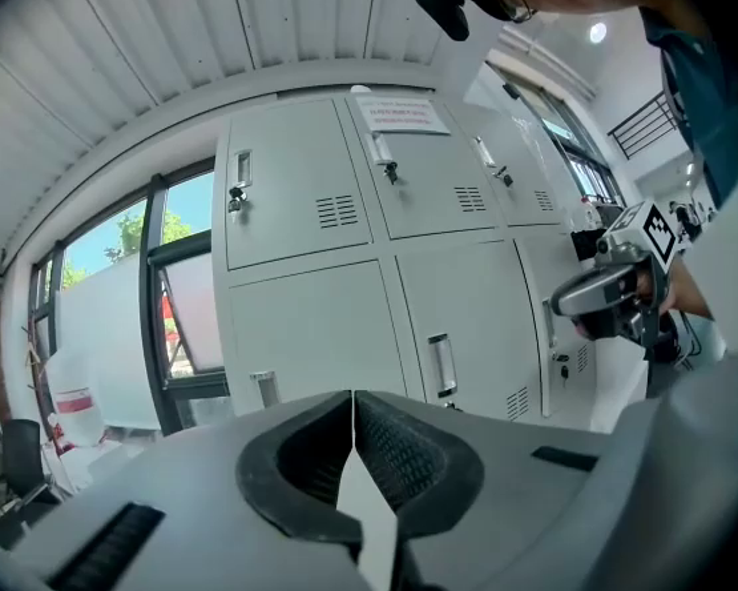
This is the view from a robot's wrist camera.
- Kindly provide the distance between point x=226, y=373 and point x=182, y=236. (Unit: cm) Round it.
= 143
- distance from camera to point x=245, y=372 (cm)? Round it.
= 29
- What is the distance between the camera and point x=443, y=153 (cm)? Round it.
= 41
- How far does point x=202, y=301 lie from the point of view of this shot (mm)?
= 1075
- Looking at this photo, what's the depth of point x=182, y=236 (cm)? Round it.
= 105
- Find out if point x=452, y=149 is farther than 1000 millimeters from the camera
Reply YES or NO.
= NO.
